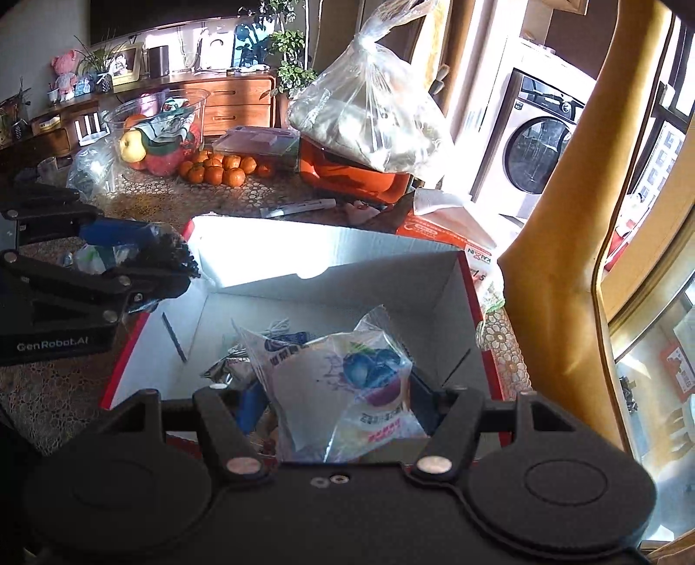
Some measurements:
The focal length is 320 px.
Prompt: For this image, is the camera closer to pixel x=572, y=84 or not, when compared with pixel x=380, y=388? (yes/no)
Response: No

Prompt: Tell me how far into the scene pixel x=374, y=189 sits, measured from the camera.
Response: 512 millimeters

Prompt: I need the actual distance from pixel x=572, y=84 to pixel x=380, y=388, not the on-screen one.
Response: 1891 millimeters

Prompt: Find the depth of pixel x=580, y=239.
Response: 413 millimeters

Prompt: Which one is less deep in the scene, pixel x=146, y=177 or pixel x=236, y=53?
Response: Pixel x=146, y=177

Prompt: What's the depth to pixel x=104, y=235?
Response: 156 millimeters

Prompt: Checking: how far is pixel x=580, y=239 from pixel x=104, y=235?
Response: 595 millimeters

